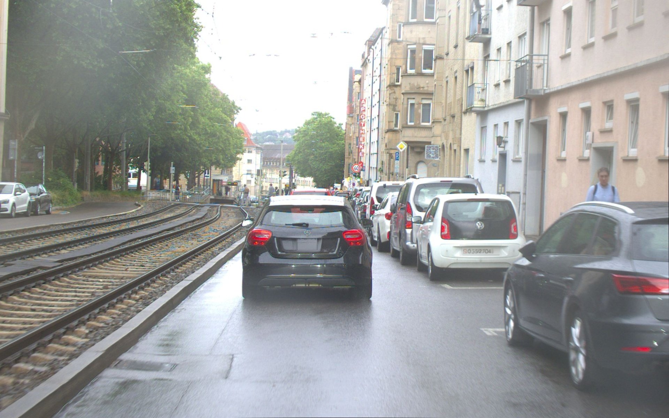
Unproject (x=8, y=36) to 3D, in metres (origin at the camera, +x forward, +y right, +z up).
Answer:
(61.79, -16.73, 8.68)

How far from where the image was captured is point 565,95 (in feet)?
108

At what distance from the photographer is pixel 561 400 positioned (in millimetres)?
8813

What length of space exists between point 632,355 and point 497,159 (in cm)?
3700

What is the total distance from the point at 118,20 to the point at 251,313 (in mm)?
55672

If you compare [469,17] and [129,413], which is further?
[469,17]

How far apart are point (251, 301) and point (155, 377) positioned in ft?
19.4

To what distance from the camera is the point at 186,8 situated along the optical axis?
6998 centimetres

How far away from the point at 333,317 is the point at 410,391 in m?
4.93

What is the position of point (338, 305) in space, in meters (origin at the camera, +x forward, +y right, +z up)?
(15.47, 0.08, -1.30)

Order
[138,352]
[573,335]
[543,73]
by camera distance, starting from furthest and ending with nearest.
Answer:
[543,73]
[138,352]
[573,335]

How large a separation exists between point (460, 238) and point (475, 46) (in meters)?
34.1

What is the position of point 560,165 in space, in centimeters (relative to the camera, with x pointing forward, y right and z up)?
(3316, 634, 109)

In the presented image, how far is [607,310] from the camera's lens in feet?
27.7

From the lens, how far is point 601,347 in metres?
8.73

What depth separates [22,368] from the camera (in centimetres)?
980

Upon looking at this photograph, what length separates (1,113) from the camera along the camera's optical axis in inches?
2360

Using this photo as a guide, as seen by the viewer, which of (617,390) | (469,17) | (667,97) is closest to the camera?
(617,390)

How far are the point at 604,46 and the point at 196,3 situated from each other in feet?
151

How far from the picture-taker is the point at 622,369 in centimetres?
834

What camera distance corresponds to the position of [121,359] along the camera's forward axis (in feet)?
34.2

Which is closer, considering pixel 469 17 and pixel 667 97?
pixel 667 97

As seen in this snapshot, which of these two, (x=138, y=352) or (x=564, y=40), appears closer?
(x=138, y=352)
